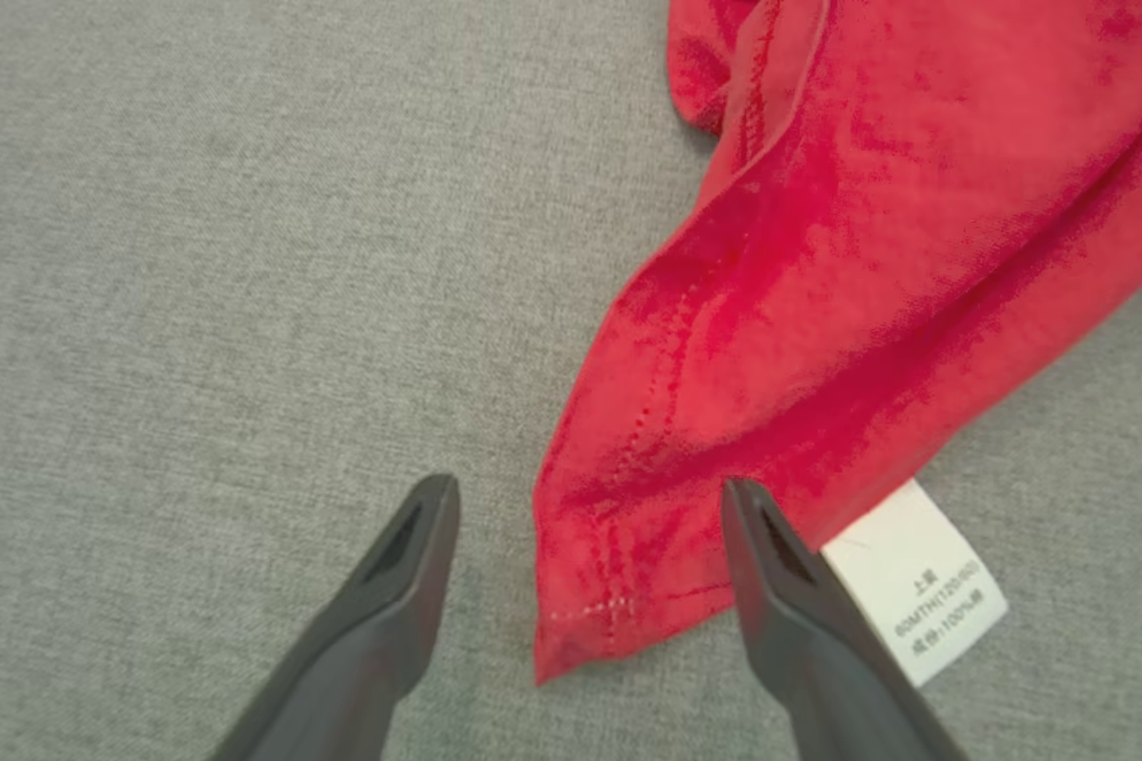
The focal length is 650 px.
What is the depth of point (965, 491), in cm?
13.5
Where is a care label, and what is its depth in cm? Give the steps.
Location: (914, 584)
Edge pixels: (865, 514), (968, 649)
Size in pixels = √((968 - 865)² + (649 - 514)²) = 170 px
Physical size ≈ 3.2 cm
Distance from the camera = focal length × physical size / size in pixels = 650 × 3.2 / 170 = 12.2 cm
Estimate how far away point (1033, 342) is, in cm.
12.6
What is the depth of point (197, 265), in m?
0.149
